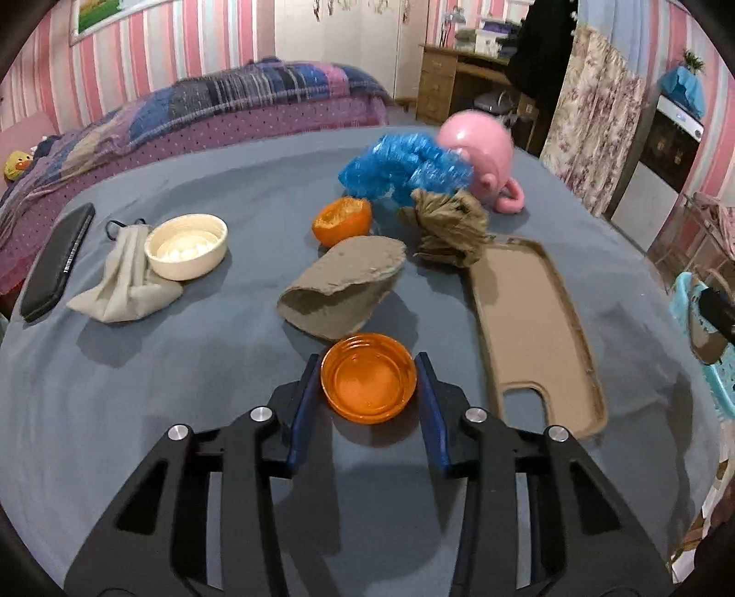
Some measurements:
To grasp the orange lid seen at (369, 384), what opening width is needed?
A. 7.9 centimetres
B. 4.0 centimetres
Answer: B.
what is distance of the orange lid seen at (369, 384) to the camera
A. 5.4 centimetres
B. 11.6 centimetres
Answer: B.
